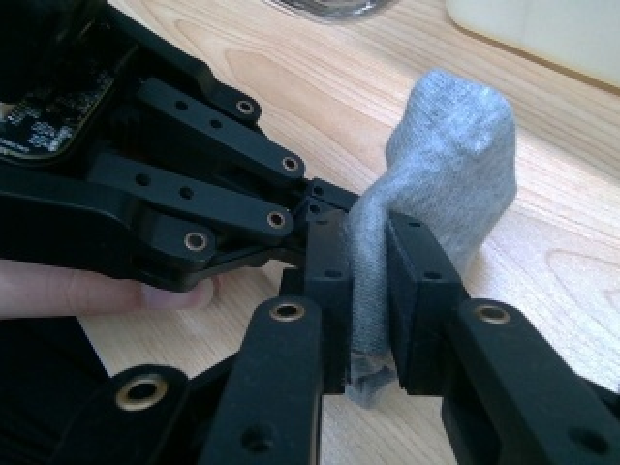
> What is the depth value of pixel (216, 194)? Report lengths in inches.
4.1 inches
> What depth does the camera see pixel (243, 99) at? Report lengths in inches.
4.9 inches
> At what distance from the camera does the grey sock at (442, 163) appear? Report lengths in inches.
3.5 inches
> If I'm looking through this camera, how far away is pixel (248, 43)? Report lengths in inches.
9.8 inches
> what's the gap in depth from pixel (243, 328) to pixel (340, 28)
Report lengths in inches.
3.4 inches
